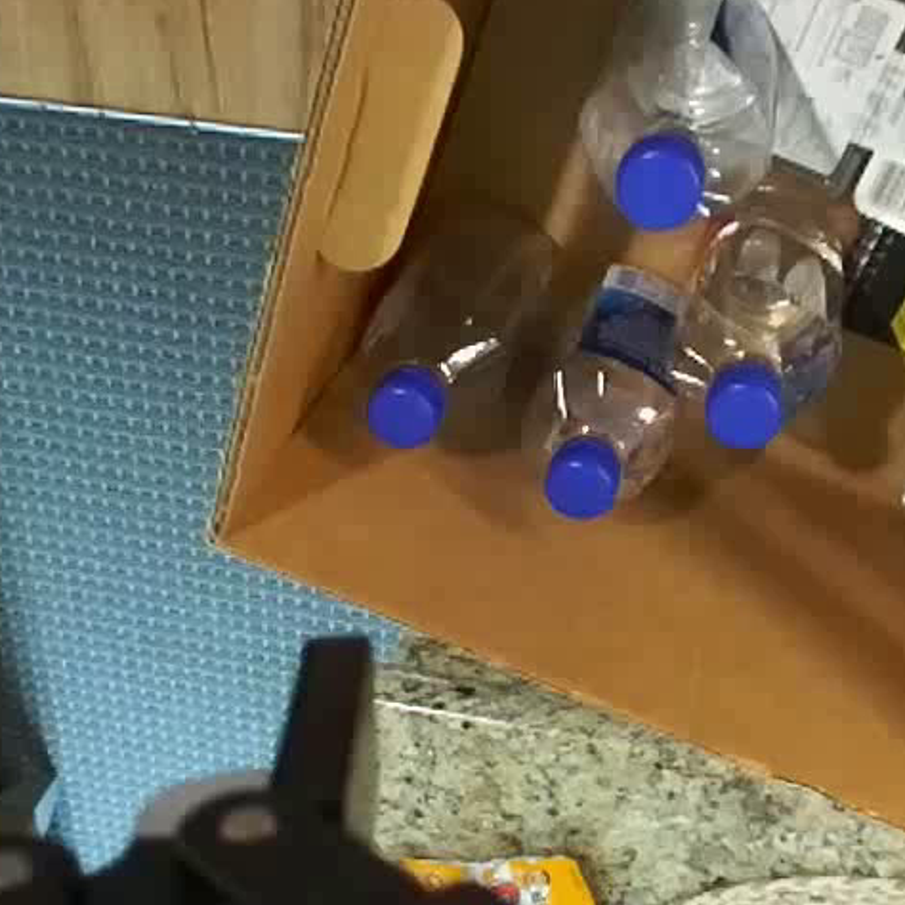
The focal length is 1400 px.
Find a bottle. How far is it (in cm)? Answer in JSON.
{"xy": [606, 399], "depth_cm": 60.6}
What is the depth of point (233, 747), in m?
2.162
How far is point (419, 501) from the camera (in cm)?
60.4
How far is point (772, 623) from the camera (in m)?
0.621
